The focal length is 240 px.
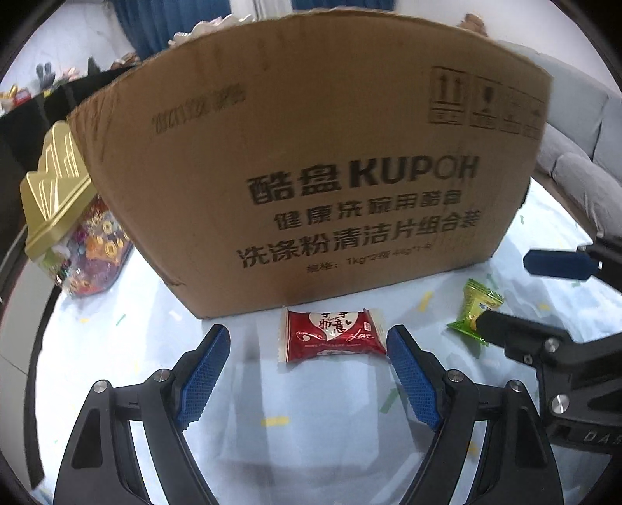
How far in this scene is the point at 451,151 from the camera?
0.258ft

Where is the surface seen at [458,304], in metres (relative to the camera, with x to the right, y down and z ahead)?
(0.101, 0.027, 0.136)

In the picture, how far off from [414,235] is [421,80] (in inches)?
3.10

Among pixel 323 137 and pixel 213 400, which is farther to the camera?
pixel 213 400

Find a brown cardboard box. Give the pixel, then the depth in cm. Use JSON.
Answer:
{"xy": [311, 175], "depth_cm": 8.3}

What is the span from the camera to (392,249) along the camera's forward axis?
12.2 cm

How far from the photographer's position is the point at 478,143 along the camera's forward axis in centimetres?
7.5

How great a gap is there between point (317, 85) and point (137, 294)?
0.720 feet

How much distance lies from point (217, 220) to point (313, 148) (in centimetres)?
4.8

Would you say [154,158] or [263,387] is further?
[263,387]

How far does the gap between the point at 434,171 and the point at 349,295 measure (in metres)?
0.093

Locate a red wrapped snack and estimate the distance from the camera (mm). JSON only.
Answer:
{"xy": [332, 335], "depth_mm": 121}

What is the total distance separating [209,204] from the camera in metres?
0.085

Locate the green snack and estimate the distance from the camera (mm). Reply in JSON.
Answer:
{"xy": [475, 305], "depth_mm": 121}

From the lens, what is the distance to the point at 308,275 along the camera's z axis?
12.9 cm

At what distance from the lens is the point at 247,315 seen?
0.154m

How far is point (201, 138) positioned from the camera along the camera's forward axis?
6.5 cm

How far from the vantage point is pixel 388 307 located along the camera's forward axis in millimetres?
144

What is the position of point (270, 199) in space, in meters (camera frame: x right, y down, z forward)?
(-0.014, -0.025, 0.089)

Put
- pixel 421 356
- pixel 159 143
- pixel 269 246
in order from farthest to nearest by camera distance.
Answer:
pixel 269 246
pixel 421 356
pixel 159 143
